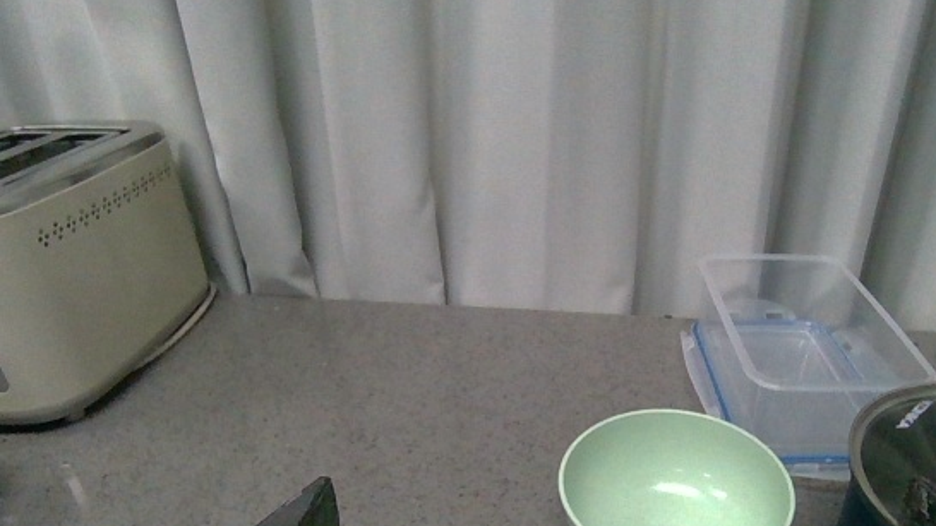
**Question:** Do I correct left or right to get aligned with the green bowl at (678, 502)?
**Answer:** Right.

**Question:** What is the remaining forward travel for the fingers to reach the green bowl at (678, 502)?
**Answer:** 25.2 centimeters.

